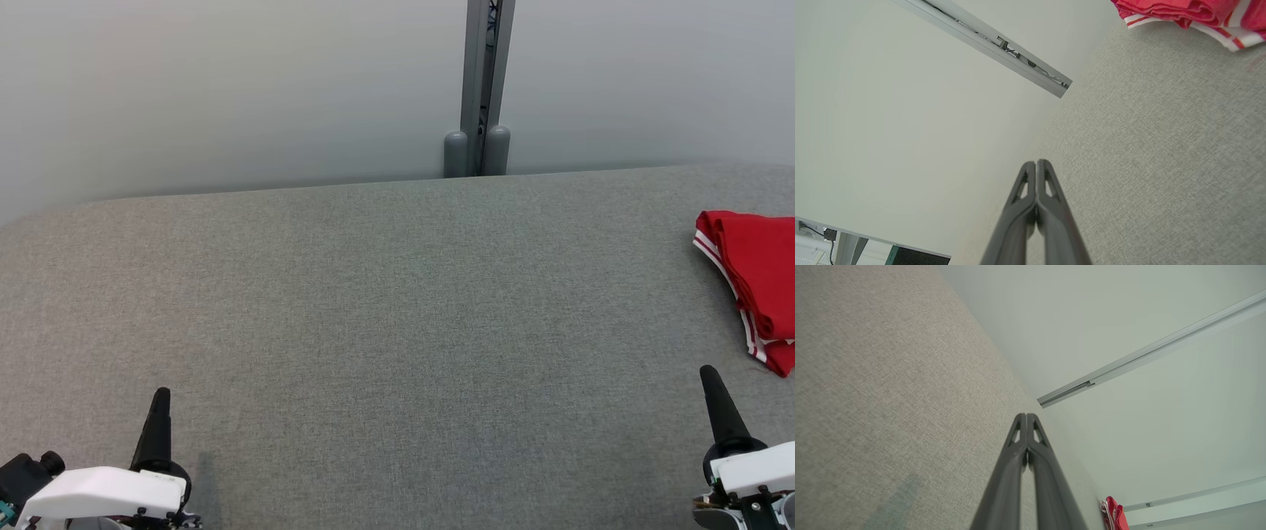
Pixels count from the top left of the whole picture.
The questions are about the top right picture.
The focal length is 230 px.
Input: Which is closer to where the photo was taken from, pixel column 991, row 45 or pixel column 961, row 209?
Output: Pixel column 991, row 45.
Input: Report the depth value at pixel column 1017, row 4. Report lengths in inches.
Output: 24.6 inches.
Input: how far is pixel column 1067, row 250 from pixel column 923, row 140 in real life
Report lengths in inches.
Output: 32.9 inches.
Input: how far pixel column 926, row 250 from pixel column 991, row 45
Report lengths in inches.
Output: 40.2 inches.
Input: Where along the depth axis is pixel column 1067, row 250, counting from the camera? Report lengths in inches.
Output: 2.3 inches.
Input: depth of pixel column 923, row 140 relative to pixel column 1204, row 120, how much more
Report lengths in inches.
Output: 25.2 inches.
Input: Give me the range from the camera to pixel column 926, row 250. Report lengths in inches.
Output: 43.9 inches.
